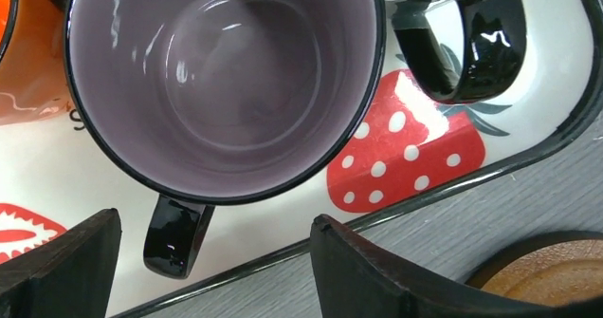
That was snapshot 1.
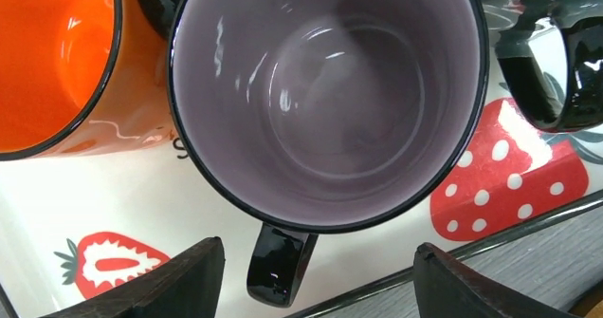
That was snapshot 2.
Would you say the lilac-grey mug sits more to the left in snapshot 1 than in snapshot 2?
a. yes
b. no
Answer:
a
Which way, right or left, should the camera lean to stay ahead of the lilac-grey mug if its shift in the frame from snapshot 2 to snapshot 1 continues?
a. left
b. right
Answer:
a
